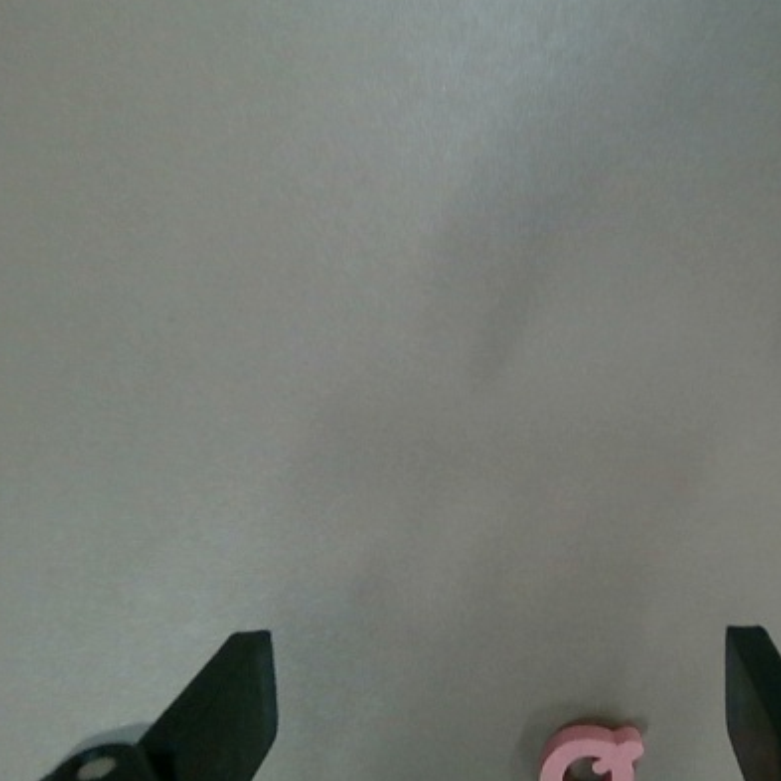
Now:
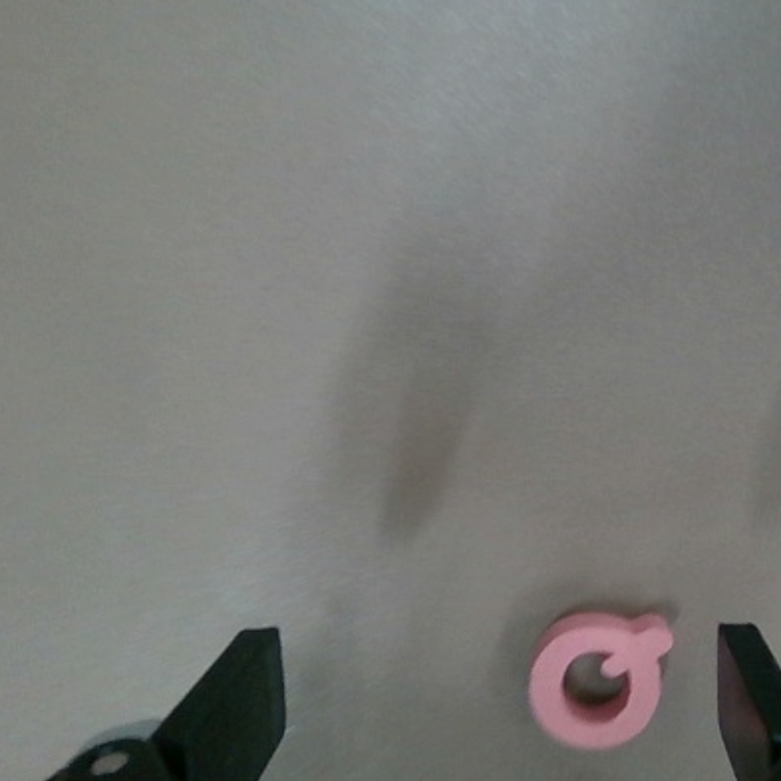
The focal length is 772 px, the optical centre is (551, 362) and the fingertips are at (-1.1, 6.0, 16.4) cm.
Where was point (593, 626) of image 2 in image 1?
[587, 738]
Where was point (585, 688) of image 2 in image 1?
[578, 778]
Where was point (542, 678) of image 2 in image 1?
[549, 773]
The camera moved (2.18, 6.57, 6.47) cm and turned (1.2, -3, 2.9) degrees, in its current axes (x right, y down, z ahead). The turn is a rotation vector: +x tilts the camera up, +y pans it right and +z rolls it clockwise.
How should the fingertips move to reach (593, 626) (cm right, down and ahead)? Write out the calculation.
In image 1: (587, 738)
Lens distortion: small
Without the rotation = (587, 738) rotated by (-1.2, 3, -2.9) degrees = (648, 757)
Parallax in y = 757 - 626 = 131 px
Pixels from centre = 757 - 362 = 395 px
Depth = (focal length · move down - pixels from centre · move ahead) / parallax = (772 · 6.57 - 395 · 6.47) / 131 = (5072.04 - 2555.65) / 131 = 2516.39 / 131 = 19.2 cm
Right of the camera = (x - centre x) · depth / focal length = (593 - 551) · 19.2 / 772 = 1.0 cm
Down from the camera = (y - centre y) · depth / focal length = (626 - 362) · 19.2 / 772 = 6.6 cm
Offset = (right, down, depth) - fingertips = (1.0, 6.6, 19.2) - (-1.1, 6.0, 16.4) = (2.1, 0.6, 2.8) cm
Would closing now pinch that exact spot? no
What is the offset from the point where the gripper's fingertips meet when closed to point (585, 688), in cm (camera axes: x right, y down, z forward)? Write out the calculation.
In image 1: (578, 778)
Lens distortion: small
Without the rotation = (578, 778) rotated by (-1.2, 3, -2.9) degrees = (641, 798)
Parallax in y = 798 - 688 = 110 px
Pixels from centre = 798 - 362 = 436 px
Depth = (focal length · move down - pixels from centre · move ahead) / parallax = (772 · 6.57 - 436 · 6.47) / 110 = (5072.04 - 2820.92) / 110 = 2251.12 / 110 = 20.5 cm
Right of the camera = (x - centre x) · depth / focal length = (585 - 551) · 20.5 / 772 = 0.9 cm
Down from the camera = (y - centre y) · depth / focal length = (688 - 362) · 20.5 / 772 = 8.7 cm
Offset = (right, down, depth) - fingertips = (0.9, 8.7, 20.5) - (-1.1, 6.0, 16.4) = (2.0, 2.7, 4.1) cm
Would closing now pinch that exact spot? no
